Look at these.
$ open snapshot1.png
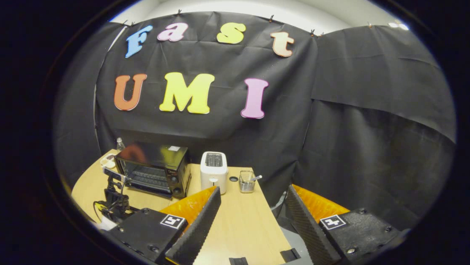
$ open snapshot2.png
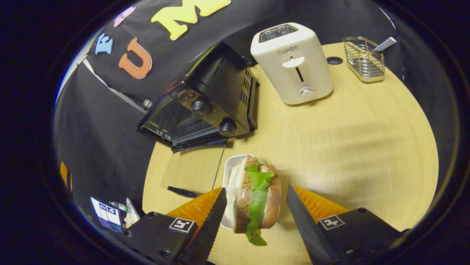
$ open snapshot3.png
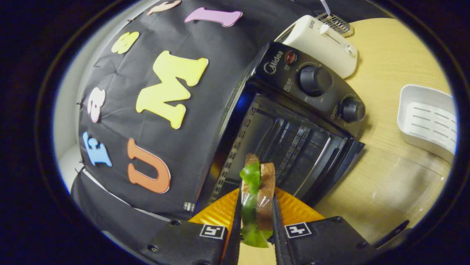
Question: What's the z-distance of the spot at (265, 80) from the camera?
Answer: 4.3 in

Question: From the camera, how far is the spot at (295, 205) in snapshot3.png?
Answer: 3.5 in

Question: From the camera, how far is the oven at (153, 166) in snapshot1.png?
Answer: 18.9 in

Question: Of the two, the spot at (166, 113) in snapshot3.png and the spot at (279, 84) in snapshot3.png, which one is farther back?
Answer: the spot at (166, 113) in snapshot3.png

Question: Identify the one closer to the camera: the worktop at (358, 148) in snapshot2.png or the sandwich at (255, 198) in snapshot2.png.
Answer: the sandwich

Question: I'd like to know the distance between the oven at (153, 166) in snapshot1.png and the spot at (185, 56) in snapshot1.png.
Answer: 32.2 in

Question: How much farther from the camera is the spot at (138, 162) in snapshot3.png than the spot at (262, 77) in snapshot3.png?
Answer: 19.9 in

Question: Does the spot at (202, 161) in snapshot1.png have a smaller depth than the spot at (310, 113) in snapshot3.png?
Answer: no

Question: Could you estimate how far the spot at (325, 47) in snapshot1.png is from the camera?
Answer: 27.3 in

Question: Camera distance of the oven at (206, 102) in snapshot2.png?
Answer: 8.9 in

